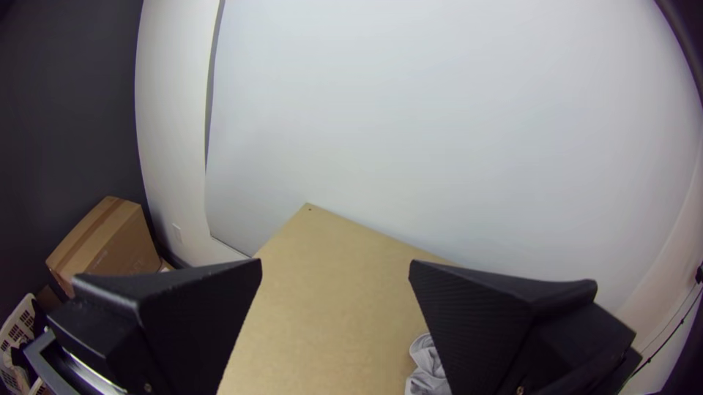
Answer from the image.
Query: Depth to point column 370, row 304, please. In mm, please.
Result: about 474 mm
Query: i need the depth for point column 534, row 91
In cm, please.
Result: about 40.1 cm
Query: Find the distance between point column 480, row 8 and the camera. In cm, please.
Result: about 36.4 cm
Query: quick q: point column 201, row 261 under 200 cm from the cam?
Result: yes
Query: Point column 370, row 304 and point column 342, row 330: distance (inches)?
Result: about 3.6 in
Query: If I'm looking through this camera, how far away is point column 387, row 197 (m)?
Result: about 0.647 m
